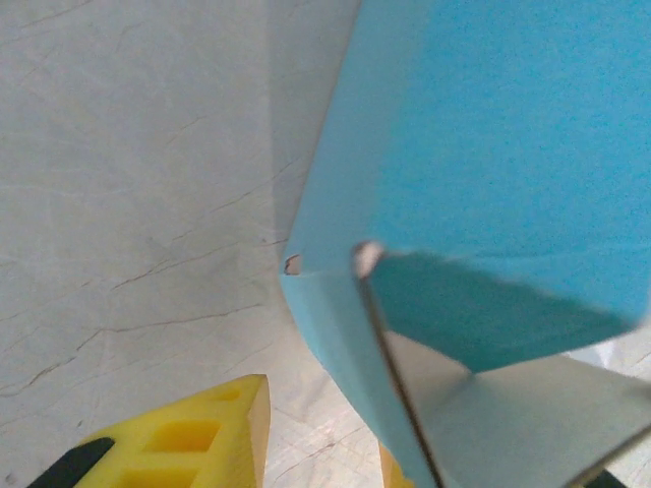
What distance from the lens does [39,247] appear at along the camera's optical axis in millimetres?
139

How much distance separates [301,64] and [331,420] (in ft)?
0.499

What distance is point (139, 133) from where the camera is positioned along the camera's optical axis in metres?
0.150

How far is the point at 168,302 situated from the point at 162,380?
2.9 centimetres

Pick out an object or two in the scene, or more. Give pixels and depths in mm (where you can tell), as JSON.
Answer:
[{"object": "paper box", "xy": [488, 153]}, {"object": "table", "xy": [132, 153], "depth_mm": 149}]

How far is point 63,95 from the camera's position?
143mm

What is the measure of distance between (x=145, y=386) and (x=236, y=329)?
3.9 centimetres

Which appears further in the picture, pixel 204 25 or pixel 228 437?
pixel 204 25

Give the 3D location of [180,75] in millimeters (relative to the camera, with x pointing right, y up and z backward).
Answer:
(-54, 66, -155)

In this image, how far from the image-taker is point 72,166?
0.143 metres

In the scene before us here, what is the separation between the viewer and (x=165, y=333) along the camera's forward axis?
0.493 feet

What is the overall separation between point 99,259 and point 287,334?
7.7 cm

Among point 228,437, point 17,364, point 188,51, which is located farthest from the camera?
point 188,51

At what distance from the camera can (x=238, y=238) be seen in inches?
6.29

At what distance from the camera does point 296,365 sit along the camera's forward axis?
6.49 inches

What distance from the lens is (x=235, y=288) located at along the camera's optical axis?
159 millimetres

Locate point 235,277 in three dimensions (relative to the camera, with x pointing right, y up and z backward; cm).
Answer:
(-3.3, -1.3, -15.9)
